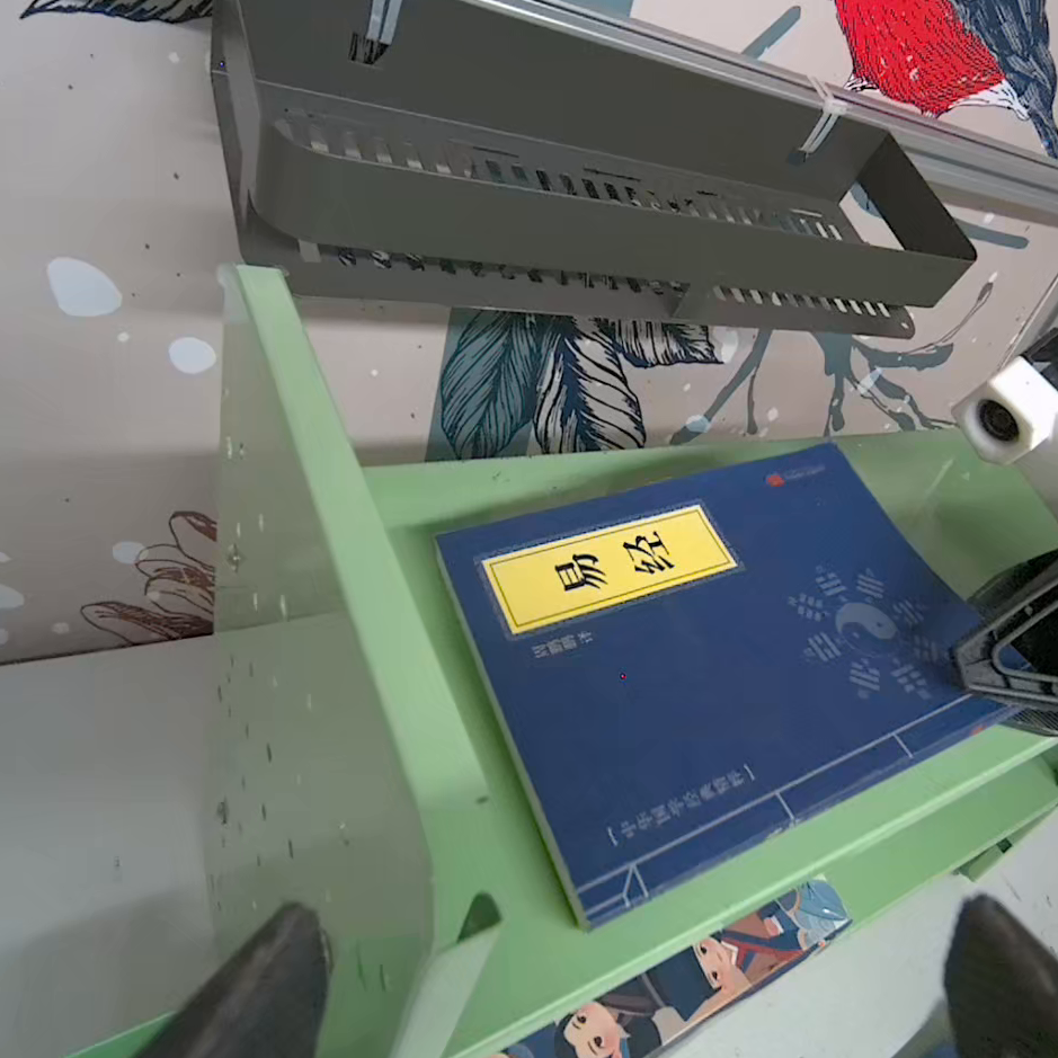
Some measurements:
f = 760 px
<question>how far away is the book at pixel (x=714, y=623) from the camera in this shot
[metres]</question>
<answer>0.273 m</answer>
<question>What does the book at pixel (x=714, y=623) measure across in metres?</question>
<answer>0.133 m</answer>
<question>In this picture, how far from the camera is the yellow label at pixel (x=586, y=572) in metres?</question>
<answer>0.274 m</answer>
